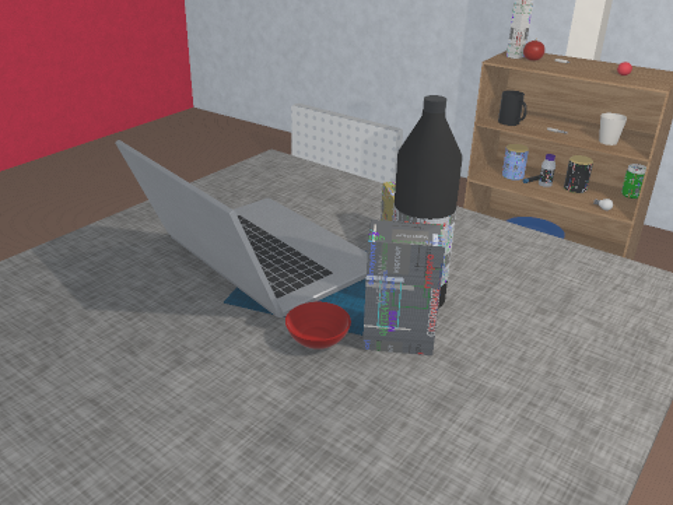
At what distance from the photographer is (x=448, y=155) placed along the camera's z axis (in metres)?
0.85

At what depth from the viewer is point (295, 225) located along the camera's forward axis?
3.824ft

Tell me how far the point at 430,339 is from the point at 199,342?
0.31m

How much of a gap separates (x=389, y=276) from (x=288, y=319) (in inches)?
6.43

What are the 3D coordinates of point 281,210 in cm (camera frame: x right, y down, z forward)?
(-10.3, -8.0, 121.8)

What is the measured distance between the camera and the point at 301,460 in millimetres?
715

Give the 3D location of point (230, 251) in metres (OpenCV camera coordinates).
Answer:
(-0.150, -0.002, 0.905)

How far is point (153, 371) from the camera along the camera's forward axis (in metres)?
0.83

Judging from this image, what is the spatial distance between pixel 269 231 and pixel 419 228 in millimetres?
388

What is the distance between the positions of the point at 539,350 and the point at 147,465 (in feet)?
1.73

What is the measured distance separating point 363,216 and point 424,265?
43.8 centimetres

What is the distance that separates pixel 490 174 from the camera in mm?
2281

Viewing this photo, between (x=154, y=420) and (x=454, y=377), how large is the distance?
376 millimetres

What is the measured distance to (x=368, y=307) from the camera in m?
0.85

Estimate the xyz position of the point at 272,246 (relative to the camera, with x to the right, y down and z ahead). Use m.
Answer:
(-0.109, -0.010, 1.095)

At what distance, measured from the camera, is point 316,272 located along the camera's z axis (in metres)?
1.03

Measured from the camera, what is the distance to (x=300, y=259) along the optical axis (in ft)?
3.48

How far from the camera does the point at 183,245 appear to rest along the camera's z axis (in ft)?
3.63
